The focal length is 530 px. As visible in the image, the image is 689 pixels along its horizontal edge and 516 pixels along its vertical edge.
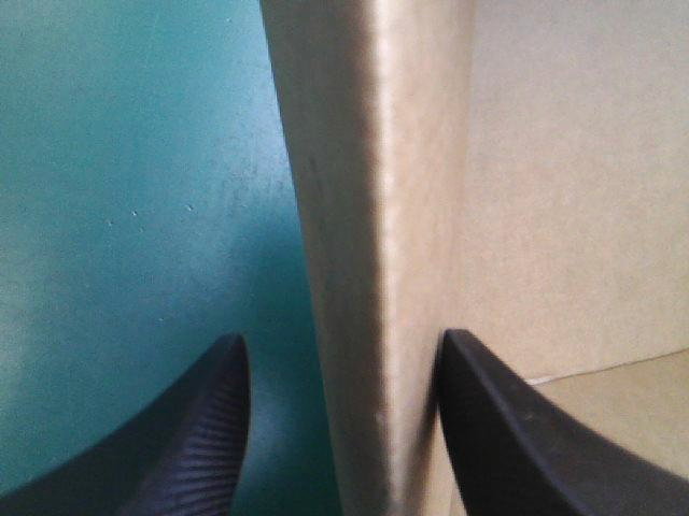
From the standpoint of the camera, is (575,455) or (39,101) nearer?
(575,455)

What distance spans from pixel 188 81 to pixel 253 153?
5.7 cm

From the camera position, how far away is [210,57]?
1.072 feet

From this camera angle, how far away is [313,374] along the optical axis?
1.021 ft

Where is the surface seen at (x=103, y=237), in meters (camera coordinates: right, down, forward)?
(-0.131, 0.003, 0.297)

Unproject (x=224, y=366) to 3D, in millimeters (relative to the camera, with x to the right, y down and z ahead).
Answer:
(-21, 25, 99)

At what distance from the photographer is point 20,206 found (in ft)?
0.95

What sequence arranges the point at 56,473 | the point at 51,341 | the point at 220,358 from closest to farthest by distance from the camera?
the point at 56,473 < the point at 220,358 < the point at 51,341

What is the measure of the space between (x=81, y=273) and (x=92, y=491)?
0.834ft

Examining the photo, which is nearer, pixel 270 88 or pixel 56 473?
pixel 56 473

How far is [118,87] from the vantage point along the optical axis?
312 millimetres

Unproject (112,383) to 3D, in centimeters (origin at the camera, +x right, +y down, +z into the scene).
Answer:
(-12.1, 8.1, 28.7)

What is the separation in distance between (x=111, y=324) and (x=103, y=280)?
0.080 feet

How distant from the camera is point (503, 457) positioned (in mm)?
80

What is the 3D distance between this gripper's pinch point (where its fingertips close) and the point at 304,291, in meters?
0.20

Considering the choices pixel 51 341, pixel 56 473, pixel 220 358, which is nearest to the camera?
pixel 56 473

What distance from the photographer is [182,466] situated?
0.07m

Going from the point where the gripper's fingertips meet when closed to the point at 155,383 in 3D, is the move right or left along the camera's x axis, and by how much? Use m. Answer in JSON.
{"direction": "left", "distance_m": 0.102}

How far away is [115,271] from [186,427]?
238 mm

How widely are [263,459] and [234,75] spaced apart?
0.23m

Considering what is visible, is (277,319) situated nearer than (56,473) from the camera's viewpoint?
No

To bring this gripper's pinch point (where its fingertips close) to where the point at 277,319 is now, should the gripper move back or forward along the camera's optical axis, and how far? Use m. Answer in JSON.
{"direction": "forward", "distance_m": 0.191}

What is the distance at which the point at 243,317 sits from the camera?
0.31 metres

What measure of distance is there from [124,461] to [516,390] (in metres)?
0.06

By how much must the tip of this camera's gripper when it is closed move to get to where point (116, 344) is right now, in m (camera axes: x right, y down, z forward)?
(-0.122, 0.030, 0.170)

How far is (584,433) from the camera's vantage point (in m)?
0.08

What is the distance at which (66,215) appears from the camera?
0.966 feet
